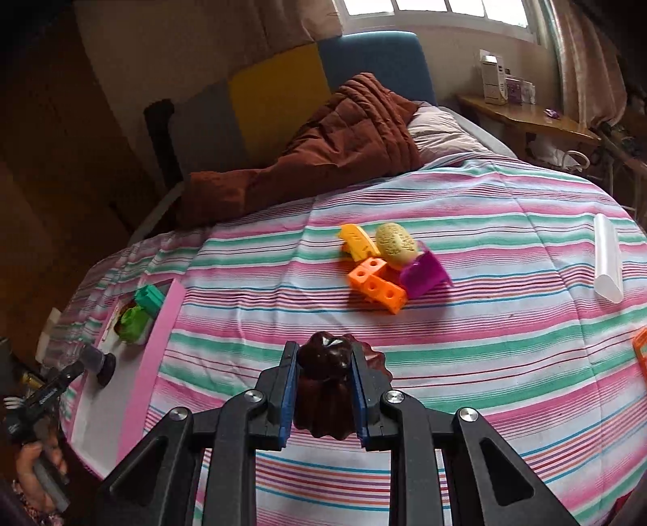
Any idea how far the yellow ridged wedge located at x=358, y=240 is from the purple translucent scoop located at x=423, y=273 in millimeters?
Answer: Around 90 mm.
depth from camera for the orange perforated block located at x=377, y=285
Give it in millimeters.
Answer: Around 232 mm.
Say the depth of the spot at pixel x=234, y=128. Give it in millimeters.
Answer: Around 805 mm.
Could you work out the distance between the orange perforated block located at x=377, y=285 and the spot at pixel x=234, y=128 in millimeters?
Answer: Around 931 mm.
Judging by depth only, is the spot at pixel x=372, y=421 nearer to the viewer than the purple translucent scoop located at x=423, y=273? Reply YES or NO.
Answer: YES.
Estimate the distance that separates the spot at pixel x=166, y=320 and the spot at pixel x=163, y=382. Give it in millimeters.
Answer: Around 85 mm.
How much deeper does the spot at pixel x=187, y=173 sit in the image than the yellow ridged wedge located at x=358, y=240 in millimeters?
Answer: Around 684 mm.
